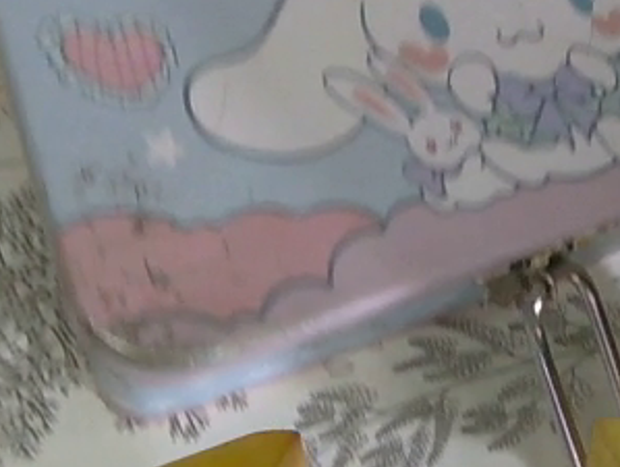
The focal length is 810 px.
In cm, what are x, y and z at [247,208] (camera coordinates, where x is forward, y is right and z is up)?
(12.6, -0.9, 0.4)

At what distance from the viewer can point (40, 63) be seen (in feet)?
0.418

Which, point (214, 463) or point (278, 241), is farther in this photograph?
point (278, 241)

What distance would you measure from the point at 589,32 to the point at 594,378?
0.099 meters

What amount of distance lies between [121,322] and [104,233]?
0.013 meters

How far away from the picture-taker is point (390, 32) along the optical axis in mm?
143

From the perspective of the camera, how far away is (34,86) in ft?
0.413

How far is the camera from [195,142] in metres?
0.128

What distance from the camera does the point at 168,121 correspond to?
0.421 feet

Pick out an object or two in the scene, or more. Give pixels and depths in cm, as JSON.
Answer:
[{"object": "tin", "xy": [363, 3], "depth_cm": 14.4}, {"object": "thin shackle", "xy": [560, 355], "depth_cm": 21.0}]

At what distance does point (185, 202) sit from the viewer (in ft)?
0.409

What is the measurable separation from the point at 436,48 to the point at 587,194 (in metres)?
0.038

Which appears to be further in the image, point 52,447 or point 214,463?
point 52,447

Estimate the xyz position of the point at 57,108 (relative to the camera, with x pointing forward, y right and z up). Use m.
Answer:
(0.126, -0.037, 0.019)

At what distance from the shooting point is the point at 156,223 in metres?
0.123

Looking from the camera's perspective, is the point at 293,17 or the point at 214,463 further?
the point at 293,17

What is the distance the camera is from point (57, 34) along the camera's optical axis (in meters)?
0.130
